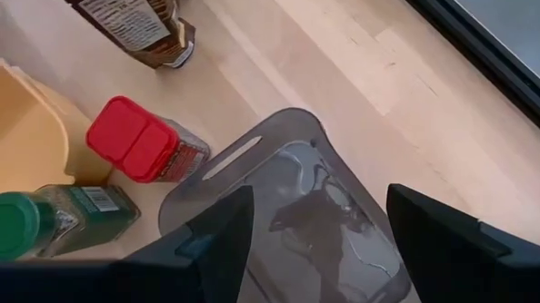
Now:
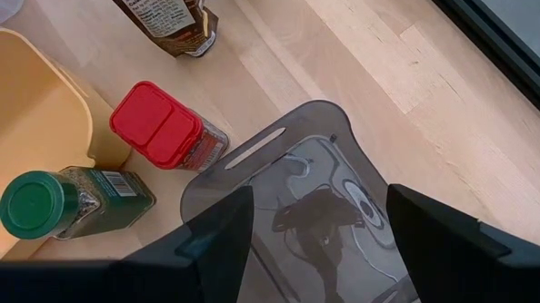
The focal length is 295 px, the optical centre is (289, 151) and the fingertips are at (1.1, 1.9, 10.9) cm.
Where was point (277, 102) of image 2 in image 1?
[257, 109]
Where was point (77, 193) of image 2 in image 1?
[54, 212]
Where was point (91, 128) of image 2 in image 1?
[67, 146]
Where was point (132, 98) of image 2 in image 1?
[106, 114]
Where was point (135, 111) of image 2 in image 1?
[110, 126]
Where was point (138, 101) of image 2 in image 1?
[113, 116]
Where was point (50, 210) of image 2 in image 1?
[25, 230]
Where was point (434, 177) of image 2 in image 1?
[415, 177]
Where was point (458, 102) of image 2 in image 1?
[436, 101]
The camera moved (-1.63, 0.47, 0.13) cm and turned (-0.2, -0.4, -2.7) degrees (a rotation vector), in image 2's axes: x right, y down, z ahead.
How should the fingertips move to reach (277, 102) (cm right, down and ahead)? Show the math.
Same point in image 1: (257, 109)
Lens distortion: small
Without the rotation = (257, 109) rotated by (0.2, 0.4, 2.7) degrees = (261, 107)
Parallax in x = 261 - 277 = -16 px
Pixels from centre = 261 - 289 = -28 px
Depth = (focal length × move right - pixels from centre × move ahead) / parallax = (295 × (-1.63) - (-28) × 0.13) / (-16) = (-480.85 - (-3.64)) / (-16) = -477.21 / (-16) = 29.8 cm
Right of the camera = (x - centre x) × depth / focal length = (277 - 289) × 29.8 / 295 = -1.2 cm
Down from the camera = (y - centre y) × depth / focal length = (102 - 151) × 29.8 / 295 = -4.9 cm
Offset = (right, down, depth) - fingertips = (-1.2, -4.9, 29.8) - (1.1, 1.9, 10.9) = (-2.3, -6.8, 18.9) cm
If I closed now, would that point be between the fingertips? no
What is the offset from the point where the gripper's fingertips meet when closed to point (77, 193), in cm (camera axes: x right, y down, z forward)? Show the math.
Same point in image 1: (54, 212)
Lens distortion: small
Without the rotation = (54, 212) rotated by (0.2, 0.4, 2.7) degrees = (55, 200)
Parallax in x = 55 - 77 = -22 px
Pixels from centre = 55 - 289 = -234 px
Depth = (focal length × move right - pixels from centre × move ahead) / parallax = (295 × (-1.63) - (-234) × 0.13) / (-22) = (-480.85 - (-30.42)) / (-22) = -450.43 / (-22) = 20.5 cm
Right of the camera ≈ -14.9 cm
Down from the camera ≈ 3.0 cm
Offset = (right, down, depth) - fingertips = (-14.9, 3.0, 20.5) - (1.1, 1.9, 10.9) = (-16.0, 1.1, 9.6) cm
If I closed now, would that point be between the fingertips? no
